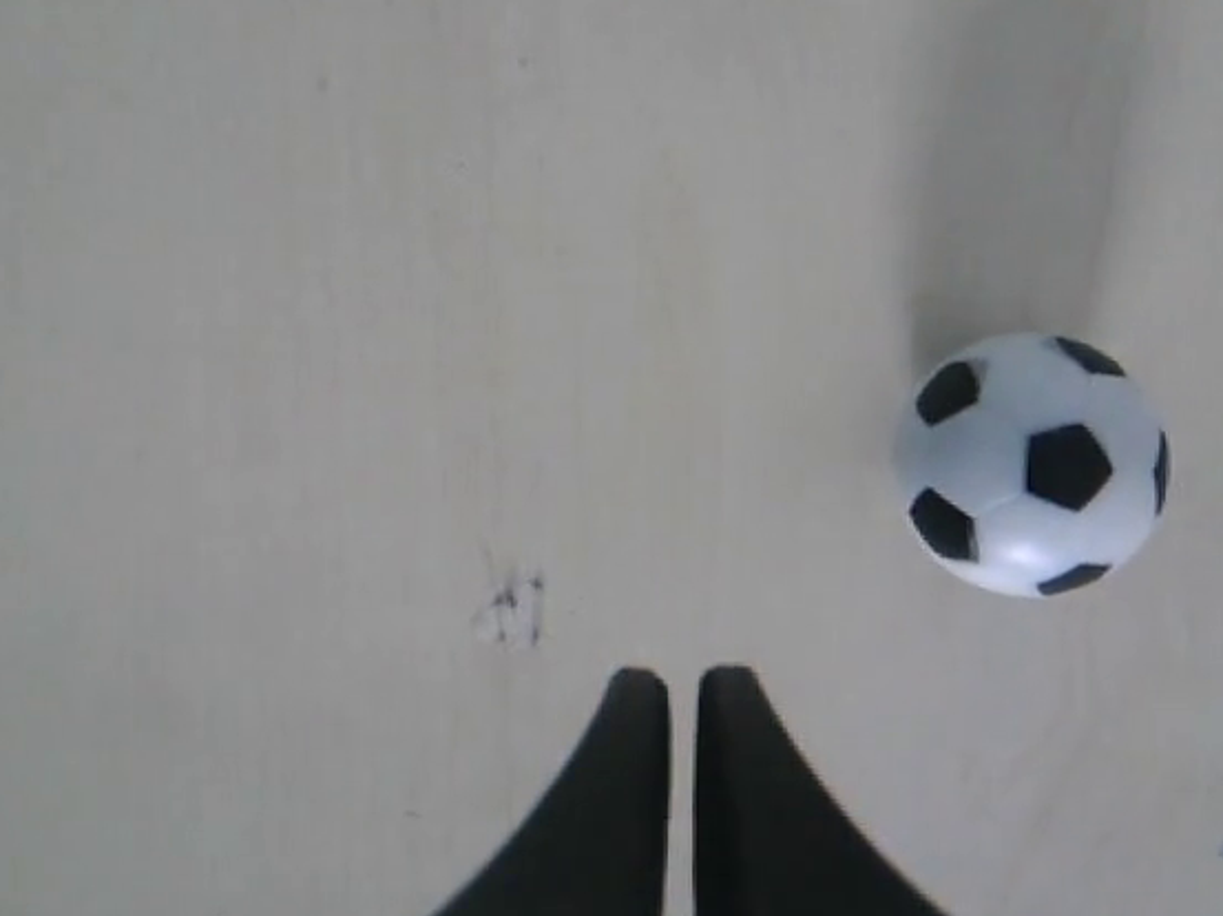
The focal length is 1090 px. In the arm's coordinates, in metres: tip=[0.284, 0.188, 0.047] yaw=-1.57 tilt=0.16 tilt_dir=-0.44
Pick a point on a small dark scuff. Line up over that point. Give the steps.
Small dark scuff: pixel (511, 609)
Going straight down, the gripper lands at: (665, 593)
Error right in the picture ≈ -0.024 m
Error up in the picture ≈ -0.003 m
Picture right, in the arm's axes = (cos(yaw), sin(yaw)) = (cos(-1.57), sin(-1.57)) = (0.001, -1.000)
Picture up, in the arm's axes = (-sin(yaw), cos(yaw)) = (1.000, 0.001)
Move = error right * picture right + error up * picture up = -0.024 * (0.001, -1.000) + (-0.003) * (1.000, 0.001) = (-0.003, 0.024) m
New position = tip + move = (0.284, 0.188) + (-0.003, 0.024) = (0.281, 0.212) m
Length of the move = sqrt((-0.003)^2 + 0.024^2) = 0.024 m
Lined up already (within 0.02 m)? 0.024 >= 0.02, so no
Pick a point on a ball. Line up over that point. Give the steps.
Ball: pixel (1031, 465)
Going straight down, the gripper lands at: (665, 593)
Error right in the picture ≈ 0.042 m
Error up in the picture ≈ 0.028 m
Picture right, in the arm's axes = (cos(yaw), sin(yaw)) = (cos(-1.57), sin(-1.57)) = (0.001, -1.000)
Picture up, in the arm's axes = (-sin(yaw), cos(yaw)) = (1.000, 0.001)
Move = error right * picture right + error up * picture up = 0.042 * (0.001, -1.000) + 0.028 * (1.000, 0.001) = (0.028, -0.042) m
New position = tip + move = (0.284, 0.188) + (0.028, -0.042) = (0.312, 0.146) m
Length of the move = sqrt(0.028^2 + (-0.042)^2) = 0.050 m
Lined up already (within 0.02 m)? 0.050 >= 0.02, so no
